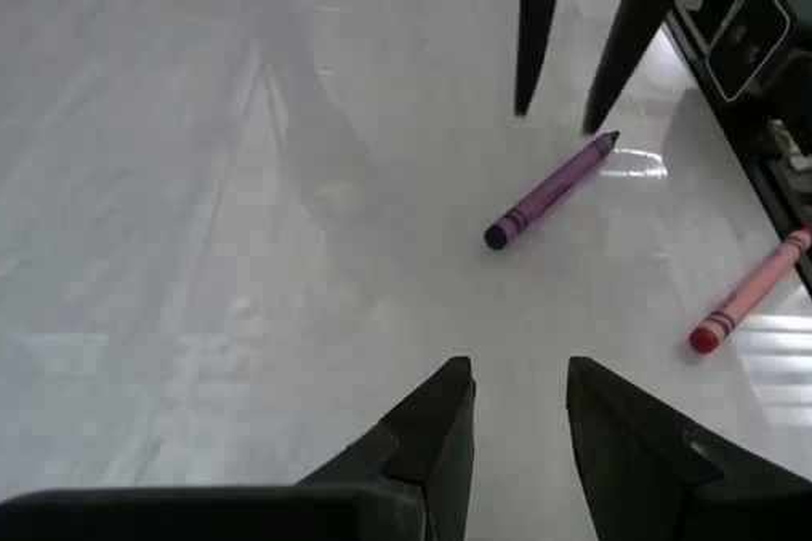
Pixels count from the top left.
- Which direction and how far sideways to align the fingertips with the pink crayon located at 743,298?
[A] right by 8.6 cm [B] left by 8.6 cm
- A
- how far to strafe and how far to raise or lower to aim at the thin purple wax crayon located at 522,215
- Right by 0.8 cm, up by 1.9 cm.
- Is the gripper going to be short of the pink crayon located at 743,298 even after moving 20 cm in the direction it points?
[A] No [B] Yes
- A
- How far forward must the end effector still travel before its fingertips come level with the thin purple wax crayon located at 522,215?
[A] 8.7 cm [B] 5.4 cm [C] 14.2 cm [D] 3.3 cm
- A
